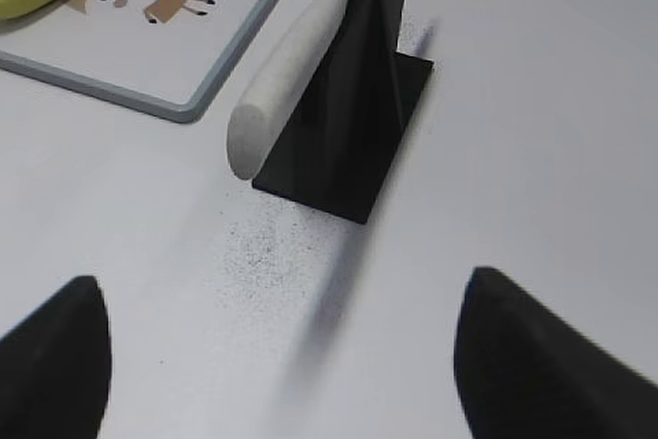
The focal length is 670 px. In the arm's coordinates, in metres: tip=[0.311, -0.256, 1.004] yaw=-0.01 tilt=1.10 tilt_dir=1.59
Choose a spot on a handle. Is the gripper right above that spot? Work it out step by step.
Handle: pixel (261, 114)
Spot straight below the gripper: below the picture
Gap right in the picture ≈ -0.012 m
Gap up in the picture ≈ 0.132 m
Picture right, in the arm's axes = (cos(yaw), sin(yaw)) = (cos(-0.01), sin(-0.01)) = (1.000, -0.010)
Picture up, in the arm's axes = (-sin(yaw), cos(yaw)) = (0.010, 1.000)
Move = gap right × picture right + gap up × picture up = -0.012 × (1.000, -0.010) + 0.132 × (0.010, 1.000) = (-0.011, 0.132) m
New position = tip + move = (0.311, -0.256) + (-0.011, 0.132) = (0.300, -0.124) m
Distance to move = √((-0.011)² + 0.132²) = 0.132 m
Lined up (within 0.02 m)? 0.132 ≥ 0.02, so no
